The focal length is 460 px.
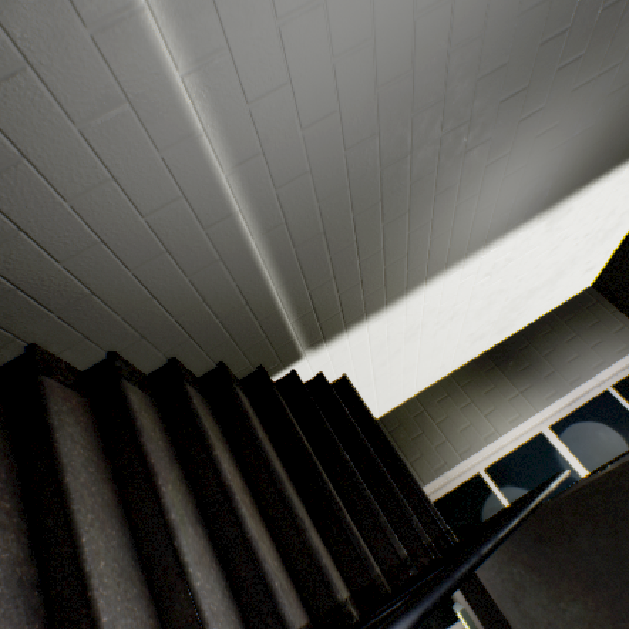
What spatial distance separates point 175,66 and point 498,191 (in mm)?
2147

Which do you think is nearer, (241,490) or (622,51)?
(241,490)

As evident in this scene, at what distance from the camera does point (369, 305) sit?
3074 mm

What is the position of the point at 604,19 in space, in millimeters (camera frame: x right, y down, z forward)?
(1314, -1343, 2130)

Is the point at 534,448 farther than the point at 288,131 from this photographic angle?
Yes

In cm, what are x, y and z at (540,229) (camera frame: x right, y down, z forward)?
(175, -66, 361)

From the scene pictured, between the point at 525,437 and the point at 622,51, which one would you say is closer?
the point at 622,51

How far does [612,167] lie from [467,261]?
1.27m

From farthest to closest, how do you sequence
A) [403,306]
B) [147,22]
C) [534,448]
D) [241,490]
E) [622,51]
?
[534,448] > [403,306] > [622,51] > [241,490] > [147,22]

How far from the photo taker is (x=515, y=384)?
17.4 ft

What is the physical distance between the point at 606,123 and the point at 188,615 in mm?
3410

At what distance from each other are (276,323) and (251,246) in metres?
0.70

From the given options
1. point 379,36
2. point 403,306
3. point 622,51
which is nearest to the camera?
point 379,36

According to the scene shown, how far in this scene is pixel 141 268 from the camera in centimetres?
180

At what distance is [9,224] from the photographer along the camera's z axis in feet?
4.55

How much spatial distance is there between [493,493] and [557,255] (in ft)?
8.52

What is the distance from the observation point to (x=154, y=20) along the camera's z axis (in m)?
1.19

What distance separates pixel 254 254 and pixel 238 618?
4.87 feet

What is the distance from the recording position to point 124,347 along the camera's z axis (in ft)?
6.91

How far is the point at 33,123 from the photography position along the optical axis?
48.0 inches

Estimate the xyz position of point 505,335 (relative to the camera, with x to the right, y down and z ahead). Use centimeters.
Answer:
(227, 25, 551)

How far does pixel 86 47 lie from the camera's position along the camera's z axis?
3.79 ft

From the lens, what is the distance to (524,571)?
8.64 ft
